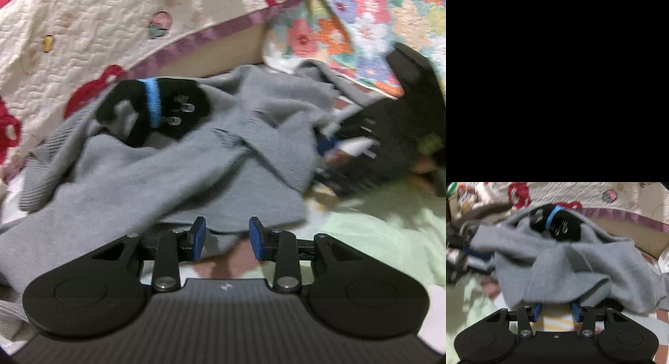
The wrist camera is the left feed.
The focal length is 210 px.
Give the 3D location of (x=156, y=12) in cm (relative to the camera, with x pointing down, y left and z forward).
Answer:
(-40.9, 17.2, 39.0)

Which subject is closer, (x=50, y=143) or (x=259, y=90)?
(x=50, y=143)

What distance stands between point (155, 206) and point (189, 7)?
533 mm

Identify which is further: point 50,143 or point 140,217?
point 50,143

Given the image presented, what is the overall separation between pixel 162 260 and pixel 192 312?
29mm

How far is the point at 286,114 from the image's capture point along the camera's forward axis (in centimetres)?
29.3

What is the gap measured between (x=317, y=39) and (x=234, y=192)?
72.2cm

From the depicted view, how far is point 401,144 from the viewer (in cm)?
12.8

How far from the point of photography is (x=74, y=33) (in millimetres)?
300

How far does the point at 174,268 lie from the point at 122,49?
52.7 cm

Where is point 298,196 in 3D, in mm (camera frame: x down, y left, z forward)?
(21, -75, 206)

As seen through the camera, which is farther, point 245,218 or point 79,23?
point 79,23

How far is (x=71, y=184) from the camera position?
0.779 feet

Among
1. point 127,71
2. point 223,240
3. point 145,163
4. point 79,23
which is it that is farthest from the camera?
point 127,71

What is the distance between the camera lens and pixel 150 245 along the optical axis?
0.290 ft

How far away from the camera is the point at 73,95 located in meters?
0.382

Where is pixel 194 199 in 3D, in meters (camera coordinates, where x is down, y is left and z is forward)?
(0.023, 0.031, 0.212)

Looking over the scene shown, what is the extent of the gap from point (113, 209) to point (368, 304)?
22.7cm

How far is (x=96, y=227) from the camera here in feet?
0.617

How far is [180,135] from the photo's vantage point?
0.984ft

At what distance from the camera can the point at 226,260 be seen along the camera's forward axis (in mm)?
177

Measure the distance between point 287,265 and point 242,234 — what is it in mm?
121

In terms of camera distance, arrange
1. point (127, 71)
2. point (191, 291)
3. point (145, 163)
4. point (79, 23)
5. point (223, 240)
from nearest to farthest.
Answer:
1. point (191, 291)
2. point (223, 240)
3. point (145, 163)
4. point (79, 23)
5. point (127, 71)
